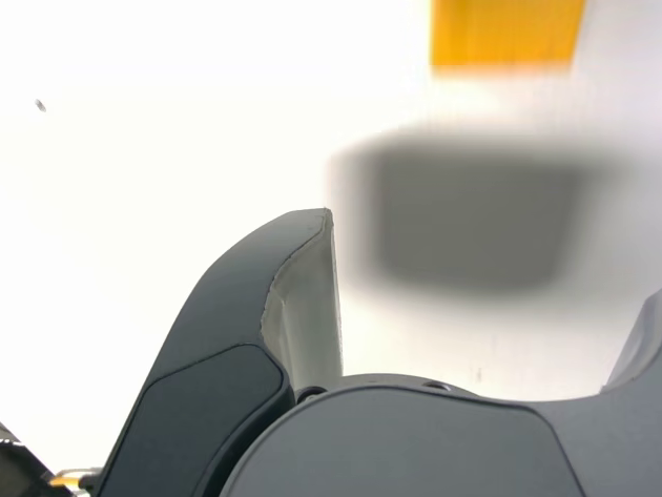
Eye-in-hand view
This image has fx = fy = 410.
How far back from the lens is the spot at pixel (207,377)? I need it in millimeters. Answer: 69
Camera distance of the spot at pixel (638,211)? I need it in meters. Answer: 0.178
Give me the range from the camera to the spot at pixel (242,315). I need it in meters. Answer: 0.080
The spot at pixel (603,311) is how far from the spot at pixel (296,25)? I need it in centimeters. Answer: 20.0
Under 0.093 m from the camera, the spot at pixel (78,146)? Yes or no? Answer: No.
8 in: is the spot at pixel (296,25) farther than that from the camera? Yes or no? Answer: No.
